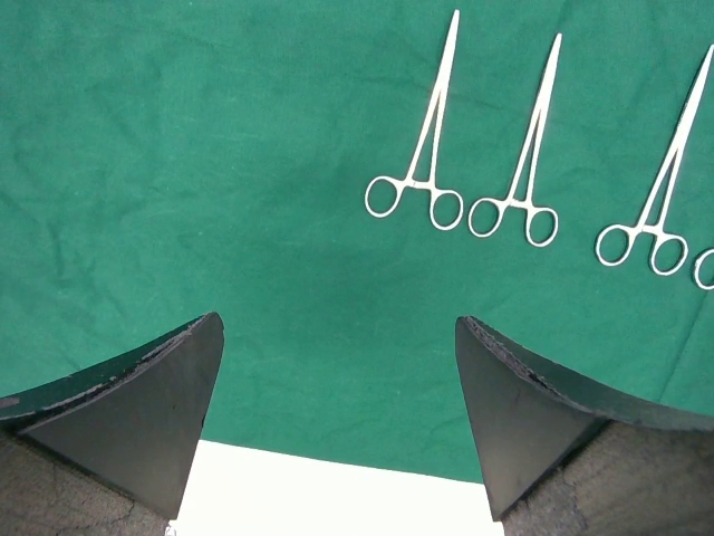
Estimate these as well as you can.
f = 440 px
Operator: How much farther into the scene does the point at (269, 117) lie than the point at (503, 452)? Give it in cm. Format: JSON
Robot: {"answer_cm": 18.8}
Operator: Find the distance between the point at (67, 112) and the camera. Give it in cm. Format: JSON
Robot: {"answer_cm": 28.5}
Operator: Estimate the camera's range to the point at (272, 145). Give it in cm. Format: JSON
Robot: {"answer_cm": 29.5}
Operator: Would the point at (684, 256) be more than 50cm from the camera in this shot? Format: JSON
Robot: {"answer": false}
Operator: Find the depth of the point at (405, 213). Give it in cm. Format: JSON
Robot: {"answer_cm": 31.1}
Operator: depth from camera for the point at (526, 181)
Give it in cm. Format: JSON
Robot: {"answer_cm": 30.9}
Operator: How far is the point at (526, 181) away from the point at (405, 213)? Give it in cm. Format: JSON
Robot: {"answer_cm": 8.8}
